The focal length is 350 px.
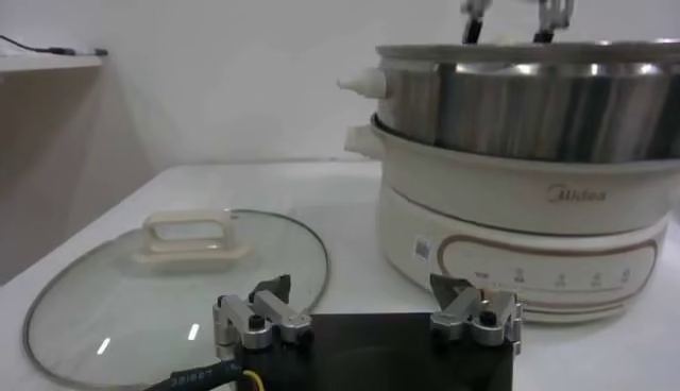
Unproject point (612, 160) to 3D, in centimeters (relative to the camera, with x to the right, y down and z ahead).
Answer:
(17.2, -2.4, 22.0)

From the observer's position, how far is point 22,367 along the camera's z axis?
269mm

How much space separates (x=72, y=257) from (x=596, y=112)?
525mm

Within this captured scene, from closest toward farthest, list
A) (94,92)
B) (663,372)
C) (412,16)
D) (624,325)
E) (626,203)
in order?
1. (626,203)
2. (663,372)
3. (624,325)
4. (412,16)
5. (94,92)

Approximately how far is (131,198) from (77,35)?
32.7cm

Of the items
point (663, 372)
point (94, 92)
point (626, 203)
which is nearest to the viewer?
point (626, 203)

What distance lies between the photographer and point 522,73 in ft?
0.708

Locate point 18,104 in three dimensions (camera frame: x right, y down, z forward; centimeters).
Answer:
(-62.8, -18.2, 66.9)

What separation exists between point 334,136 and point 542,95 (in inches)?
20.08

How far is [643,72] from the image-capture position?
20.1 cm

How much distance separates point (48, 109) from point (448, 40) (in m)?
0.775

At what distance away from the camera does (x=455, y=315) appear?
160 mm

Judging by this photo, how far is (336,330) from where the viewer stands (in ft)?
0.526

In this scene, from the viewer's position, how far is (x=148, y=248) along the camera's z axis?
0.354 m

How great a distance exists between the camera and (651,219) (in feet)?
0.835

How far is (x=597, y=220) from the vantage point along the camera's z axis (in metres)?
0.244

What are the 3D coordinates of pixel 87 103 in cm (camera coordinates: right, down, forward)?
(-49.6, -18.5, 67.0)

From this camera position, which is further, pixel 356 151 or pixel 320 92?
pixel 320 92

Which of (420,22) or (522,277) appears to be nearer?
(522,277)

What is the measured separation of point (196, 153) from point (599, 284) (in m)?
0.690

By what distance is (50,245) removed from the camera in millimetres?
800

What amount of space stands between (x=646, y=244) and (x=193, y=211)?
391 mm

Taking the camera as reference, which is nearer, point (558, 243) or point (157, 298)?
point (558, 243)
